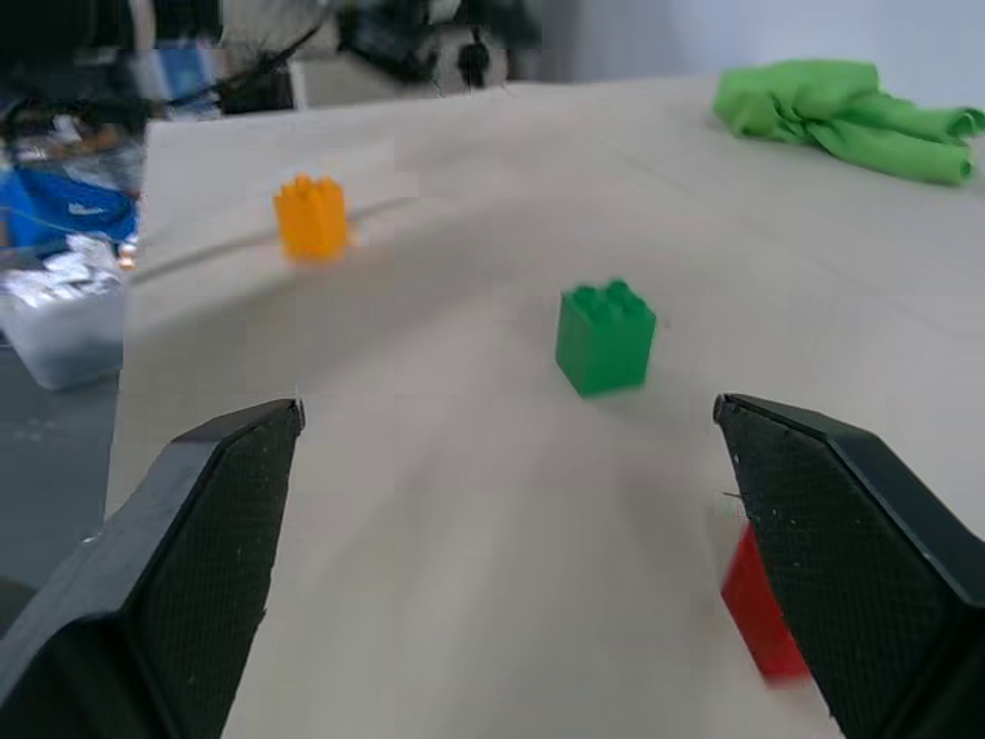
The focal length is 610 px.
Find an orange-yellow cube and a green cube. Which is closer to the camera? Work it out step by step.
Orange-yellow cube: pixel (310, 207), depth ≈ 35.9 cm
Green cube: pixel (607, 327), depth ≈ 25.3 cm
Depths: 25.3 < 35.9
Closer to the camera: green cube
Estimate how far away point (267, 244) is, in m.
0.403
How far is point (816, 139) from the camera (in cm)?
57.9
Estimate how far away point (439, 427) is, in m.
0.258
